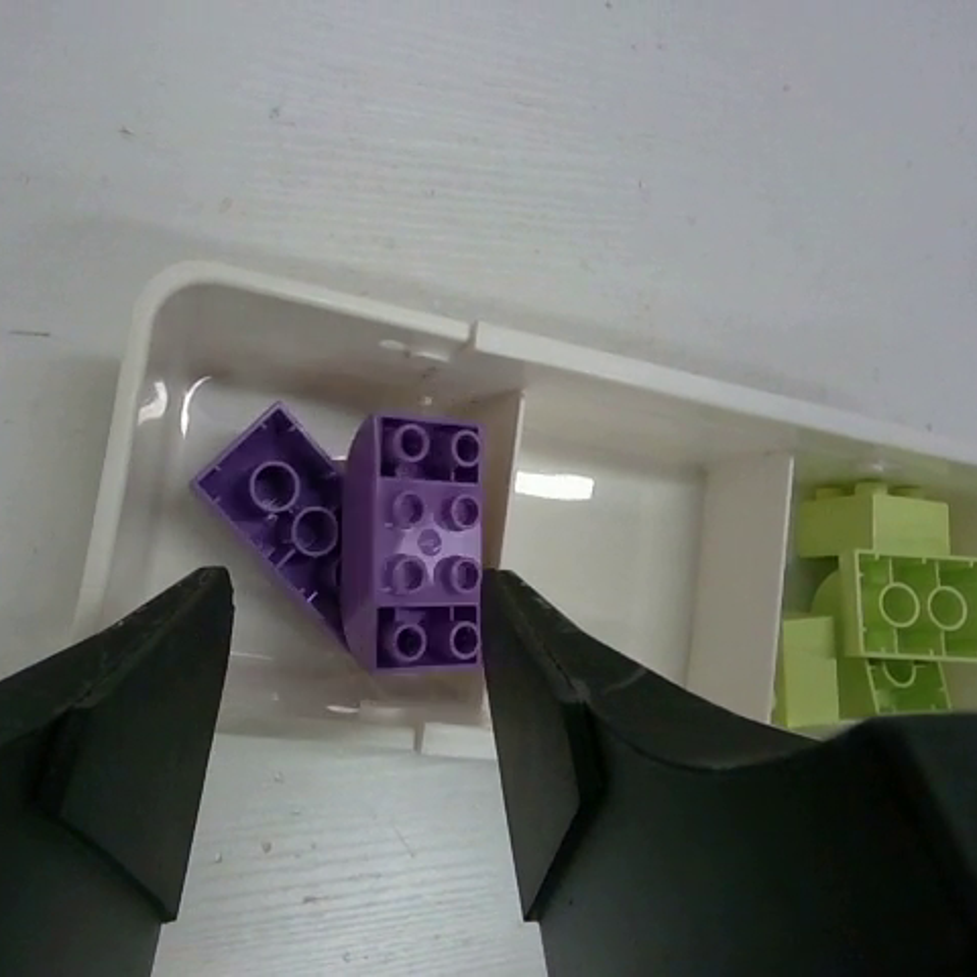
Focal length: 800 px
Would a block dropped immediately to the image-left of the purple brick at pixel (414, 497) crowd the space between the purple brick at pixel (414, 497) and the green brick at pixel (878, 518)?
Answer:
no
If the purple brick at pixel (414, 497) were slid straight toward the green brick at pixel (878, 518), would it move right or left across the image?
Answer:
right
